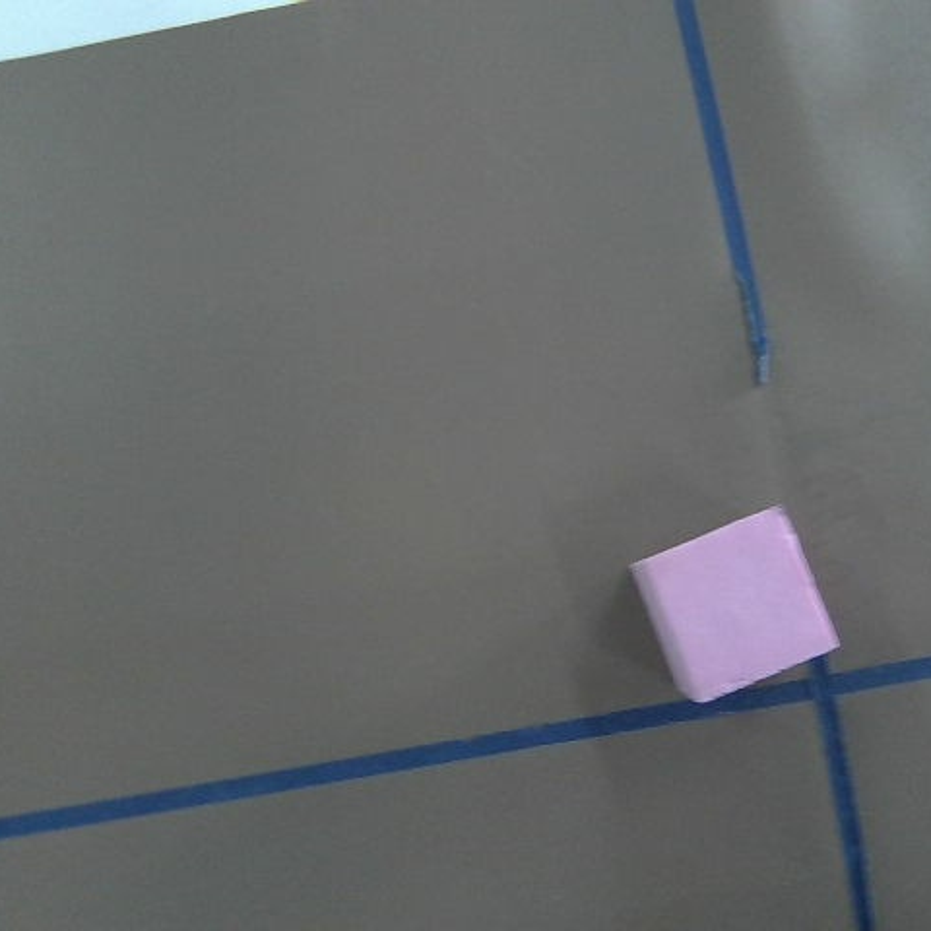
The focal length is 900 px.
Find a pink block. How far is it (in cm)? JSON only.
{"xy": [736, 606], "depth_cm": 34.8}
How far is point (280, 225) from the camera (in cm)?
41.7
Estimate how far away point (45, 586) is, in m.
0.396
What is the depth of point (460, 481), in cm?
40.2
